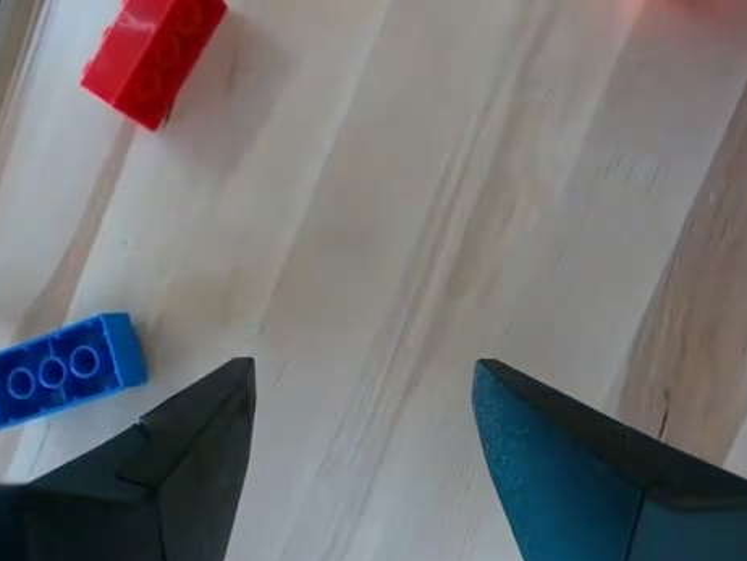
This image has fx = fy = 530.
Prompt: What's the sideways correction so the jaws line up with the blue block at (75, 364)? A rough figure will do.
Response: left: 11 cm

Prompt: How far laterally do the gripper fingers have to travel to be aligned with the red block at (157, 33)? A rough figure will do.
Response: left: 8 cm

Prompt: How far is the red block at (157, 33) in front of your fingers, counting only the direction they point? A rough figure will do.
Response: 13 cm

Prompt: Forward distance along the gripper's pointing direction, fingertips to the blue block at (75, 364)? A rough figure will do.
Response: 9 cm

